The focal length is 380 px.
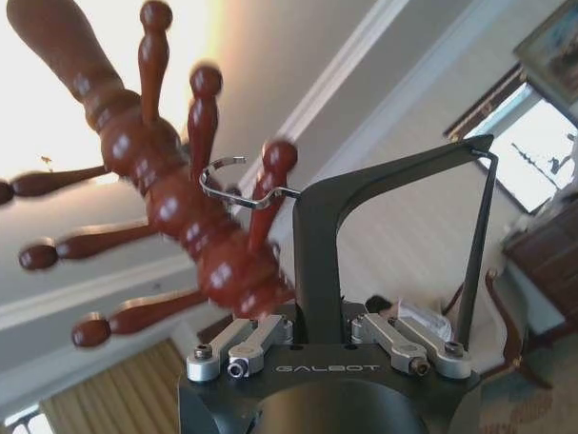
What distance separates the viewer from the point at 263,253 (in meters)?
0.359

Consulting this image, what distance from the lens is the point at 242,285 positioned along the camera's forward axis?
345 mm

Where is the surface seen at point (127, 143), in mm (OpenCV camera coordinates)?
(-158, -72, 369)

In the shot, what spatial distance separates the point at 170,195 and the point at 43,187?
12.1 cm

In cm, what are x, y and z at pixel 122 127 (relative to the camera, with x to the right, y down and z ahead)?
(-16.2, -8.8, 37.0)

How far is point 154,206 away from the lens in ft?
1.208

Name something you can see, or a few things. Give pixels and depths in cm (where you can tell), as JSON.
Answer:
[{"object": "clothes hanger", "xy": [389, 240]}, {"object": "dark-red post", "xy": [171, 174], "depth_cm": 37.5}]

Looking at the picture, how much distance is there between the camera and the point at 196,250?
0.365 m

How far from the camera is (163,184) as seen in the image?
1.216ft

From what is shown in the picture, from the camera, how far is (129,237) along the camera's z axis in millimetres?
366

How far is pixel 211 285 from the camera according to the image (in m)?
0.349

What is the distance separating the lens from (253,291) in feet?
1.139
